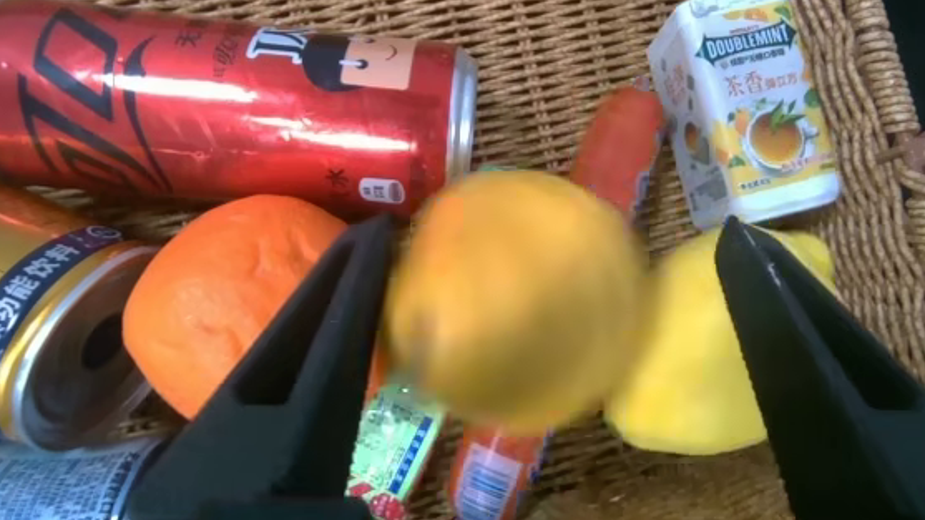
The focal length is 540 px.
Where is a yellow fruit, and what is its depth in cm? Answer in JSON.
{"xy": [513, 313], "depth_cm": 11.7}
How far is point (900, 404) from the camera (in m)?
0.078
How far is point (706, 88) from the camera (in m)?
0.180
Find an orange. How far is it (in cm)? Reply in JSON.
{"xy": [220, 281], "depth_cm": 13.0}
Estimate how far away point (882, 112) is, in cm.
17.0
